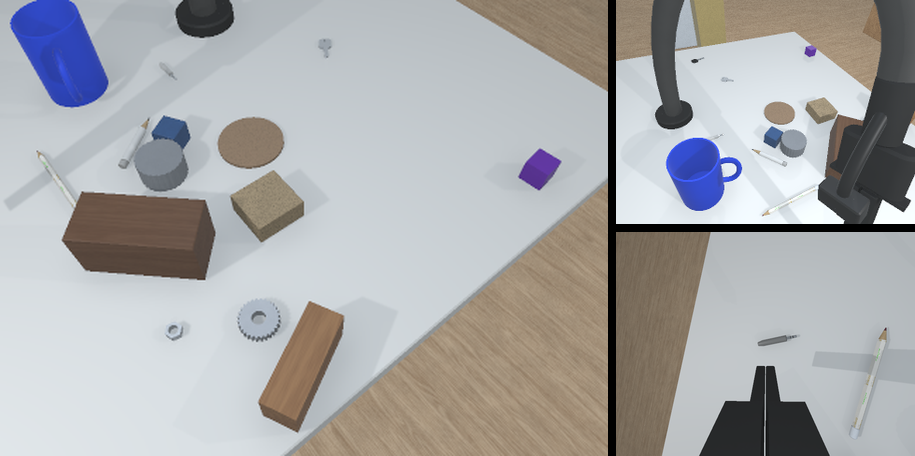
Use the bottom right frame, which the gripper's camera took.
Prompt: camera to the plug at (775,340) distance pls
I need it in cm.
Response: 18.4cm from the camera.

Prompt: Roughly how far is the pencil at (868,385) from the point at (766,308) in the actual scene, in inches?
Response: Estimated: 6.3in.

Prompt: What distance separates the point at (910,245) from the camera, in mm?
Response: 152mm, roughly.

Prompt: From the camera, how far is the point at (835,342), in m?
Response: Estimated at 0.172m.

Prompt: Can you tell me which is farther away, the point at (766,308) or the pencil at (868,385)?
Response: Farther: the point at (766,308)

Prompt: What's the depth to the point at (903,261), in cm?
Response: Looks like 15.3cm.

